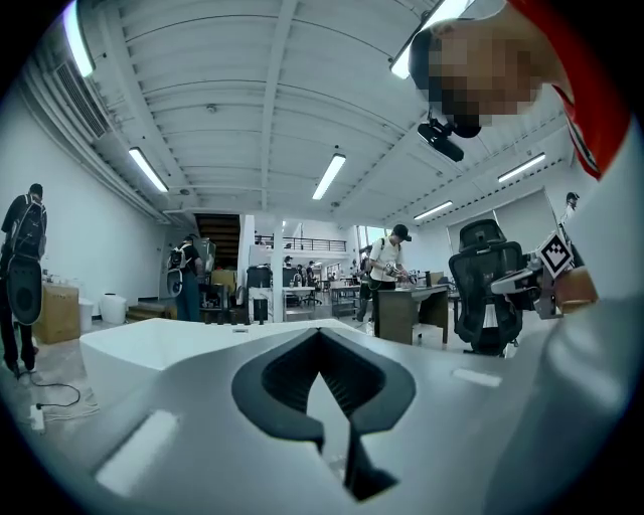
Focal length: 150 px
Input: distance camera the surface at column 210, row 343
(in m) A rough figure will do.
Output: The camera is 0.7 m from the surface at column 210, row 343.
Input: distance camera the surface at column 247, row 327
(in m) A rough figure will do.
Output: The camera is 1.0 m from the surface at column 247, row 327.
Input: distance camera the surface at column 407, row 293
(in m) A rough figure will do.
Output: The camera is 1.4 m from the surface at column 407, row 293.
